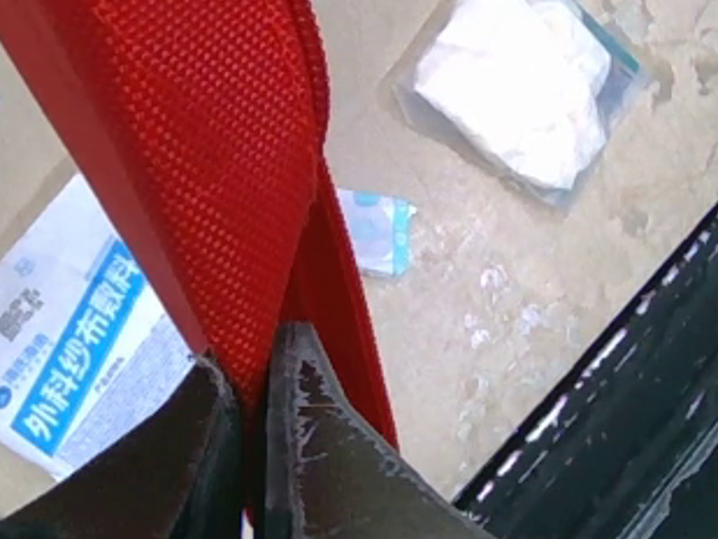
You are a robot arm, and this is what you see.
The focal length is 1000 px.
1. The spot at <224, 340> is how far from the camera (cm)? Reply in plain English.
It's 11.7 cm away.
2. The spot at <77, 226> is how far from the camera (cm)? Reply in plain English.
It's 33.7 cm away.
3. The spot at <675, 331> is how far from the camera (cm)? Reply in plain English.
It's 44.3 cm away.
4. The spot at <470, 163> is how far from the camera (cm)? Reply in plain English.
It's 41.0 cm away.
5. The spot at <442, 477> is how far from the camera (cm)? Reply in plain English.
It's 40.3 cm away.
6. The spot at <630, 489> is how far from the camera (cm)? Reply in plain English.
It's 43.0 cm away.
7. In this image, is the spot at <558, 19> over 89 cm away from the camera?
no
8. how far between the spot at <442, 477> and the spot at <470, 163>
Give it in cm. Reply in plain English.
Estimated: 12.5 cm.
